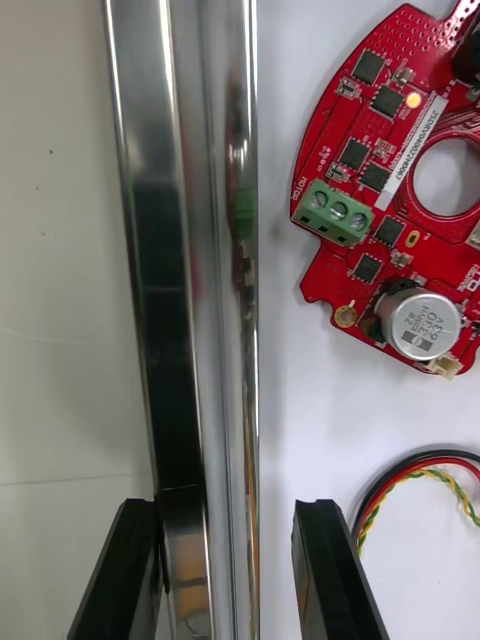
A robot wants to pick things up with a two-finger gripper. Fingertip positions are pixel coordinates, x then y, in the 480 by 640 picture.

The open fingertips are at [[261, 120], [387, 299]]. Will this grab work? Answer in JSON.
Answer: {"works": false, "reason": "blocked"}

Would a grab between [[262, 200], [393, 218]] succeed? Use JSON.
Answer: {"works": true}

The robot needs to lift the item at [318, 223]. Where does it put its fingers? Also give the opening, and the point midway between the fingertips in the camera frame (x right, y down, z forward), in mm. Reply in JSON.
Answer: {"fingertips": [[294, 273], [365, 152]], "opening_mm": 32, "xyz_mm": [24, -25, 96]}

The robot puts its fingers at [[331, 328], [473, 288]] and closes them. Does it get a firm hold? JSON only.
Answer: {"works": true}

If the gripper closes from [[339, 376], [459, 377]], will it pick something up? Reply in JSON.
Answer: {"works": false, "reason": "slips"}

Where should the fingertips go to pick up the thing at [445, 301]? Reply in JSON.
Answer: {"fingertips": [[355, 377], [450, 248]]}

